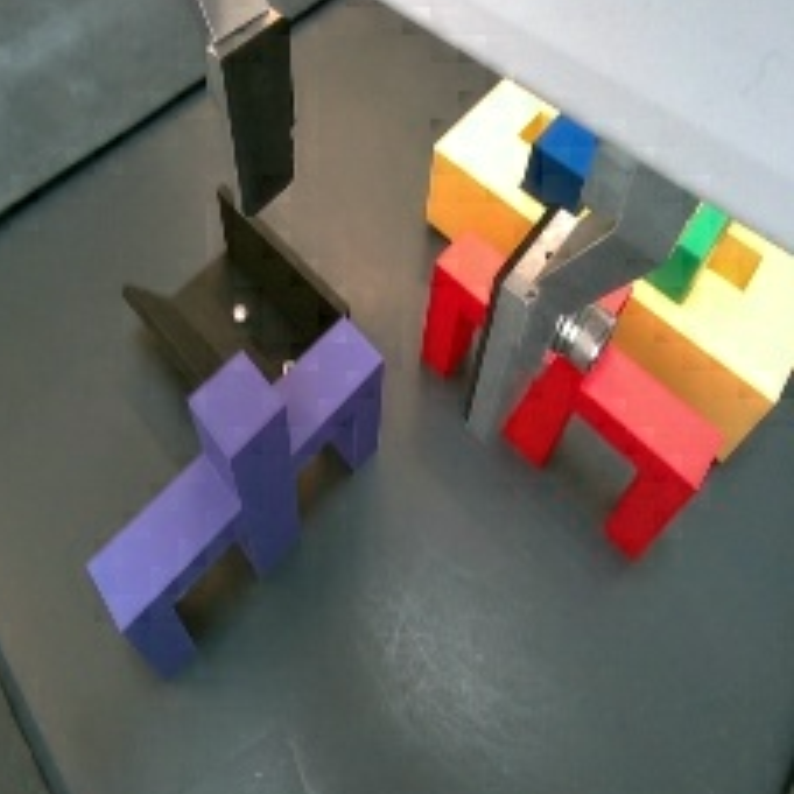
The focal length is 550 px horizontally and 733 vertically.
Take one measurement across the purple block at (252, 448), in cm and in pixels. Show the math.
Real span ~ 9.7 cm
Opposite edges: (221, 368), (289, 544)
Span in pixels = sqrt((289 - 221)**2 + (544 - 368)**2) = 189 px
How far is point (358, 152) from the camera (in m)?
0.458
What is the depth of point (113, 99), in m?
0.456
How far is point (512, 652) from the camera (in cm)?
28.5
